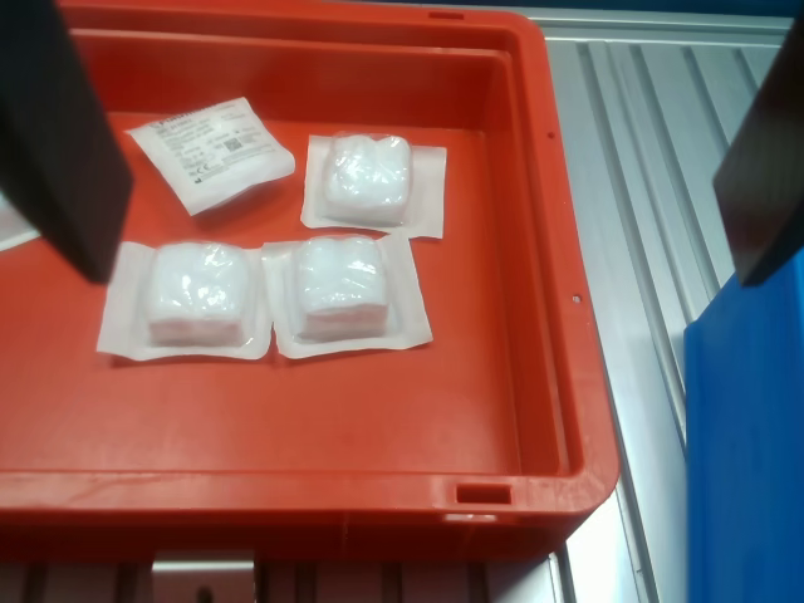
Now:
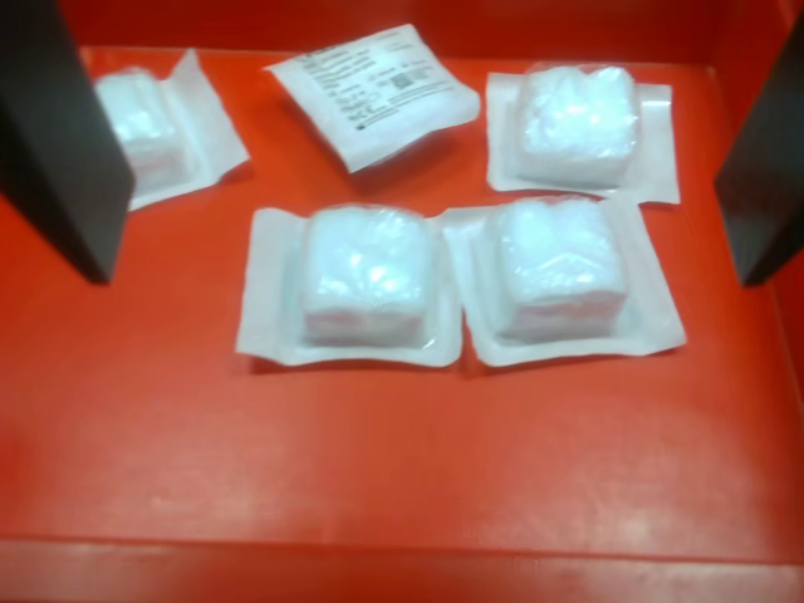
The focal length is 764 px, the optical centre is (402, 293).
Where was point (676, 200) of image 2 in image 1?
[440, 236]
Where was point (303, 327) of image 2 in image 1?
[148, 332]
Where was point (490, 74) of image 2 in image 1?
[310, 136]
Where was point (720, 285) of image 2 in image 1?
[465, 298]
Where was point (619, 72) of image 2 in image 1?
[399, 140]
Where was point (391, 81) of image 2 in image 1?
[225, 144]
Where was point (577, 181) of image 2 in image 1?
[368, 221]
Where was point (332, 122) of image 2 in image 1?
[176, 177]
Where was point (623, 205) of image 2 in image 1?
[398, 239]
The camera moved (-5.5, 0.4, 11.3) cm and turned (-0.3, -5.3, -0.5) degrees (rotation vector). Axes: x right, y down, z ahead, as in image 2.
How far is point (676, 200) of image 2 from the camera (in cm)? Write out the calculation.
Match in image 1: (440, 236)
Lens distortion: small
With the camera's turn undone = (440, 236) rotated by (0.3, 5.3, 0.5) degrees = (512, 232)
Shift in x = 512 - 676 = -164 px
Pixels from centre = 512 - 402 = 110 px
Depth = (focal length * move right - pixels from centre * move ahead) / shift = (764 * (-5.5) - 110 * 11.3) / (-164) = (-4202 - 1243) / (-164) = -5445 / (-164) = 33.2 cm
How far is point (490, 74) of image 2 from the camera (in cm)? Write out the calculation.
Match in image 1: (310, 136)
Lens distortion: small
With the camera's turn undone = (310, 136) rotated by (0.3, 5.3, 0.5) degrees = (382, 132)
Shift in x = 382 - 490 = -108 px
Pixels from centre = 382 - 402 = -20 px
Depth = (focal length * move right - pixels from centre * move ahead) / shift = (764 * (-5.5) - (-20) * 11.3) / (-108) = (-4202 - (-226)) / (-108) = -3976 / (-108) = 36.8 cm
